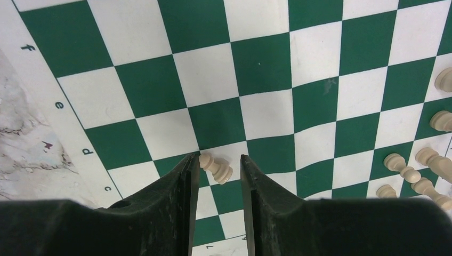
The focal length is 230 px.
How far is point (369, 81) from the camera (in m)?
0.170
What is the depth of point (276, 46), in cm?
14.9
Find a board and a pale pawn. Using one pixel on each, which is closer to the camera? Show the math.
Board: pixel (289, 82), depth ≈ 16.1 cm
Pale pawn: pixel (429, 158), depth ≈ 20.3 cm
Depths: 16.1 < 20.3
Answer: board
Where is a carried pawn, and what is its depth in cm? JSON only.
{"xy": [394, 162], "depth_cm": 20.1}
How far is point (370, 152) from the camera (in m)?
0.203
